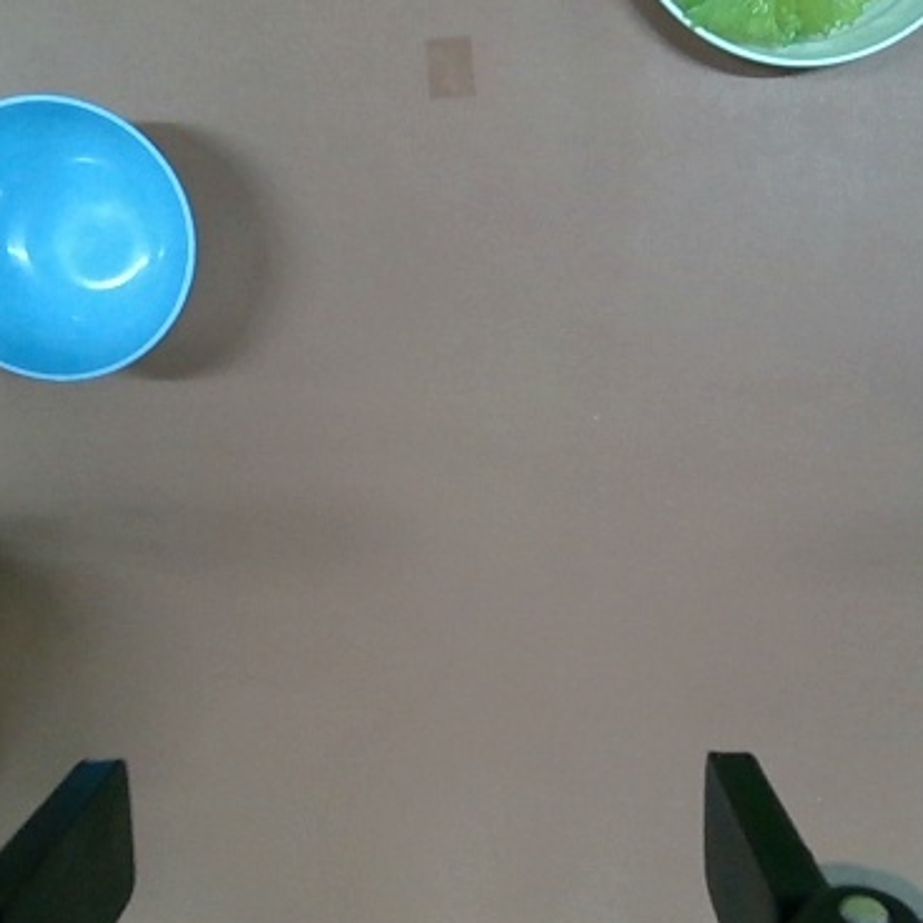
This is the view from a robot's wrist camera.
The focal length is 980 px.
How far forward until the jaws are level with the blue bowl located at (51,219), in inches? The approach depth from the fingertips to the blue bowl located at (51,219) is about 13.7 in.
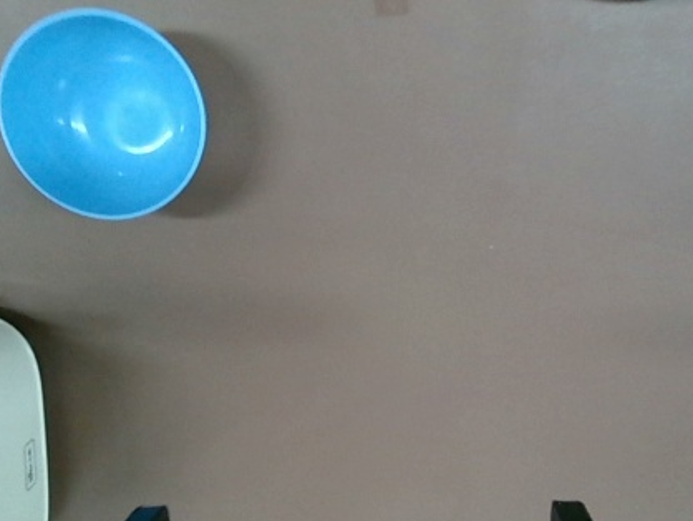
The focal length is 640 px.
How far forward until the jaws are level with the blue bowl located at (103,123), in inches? The approach depth from the fingertips to the blue bowl located at (103,123) is about 12.2 in.
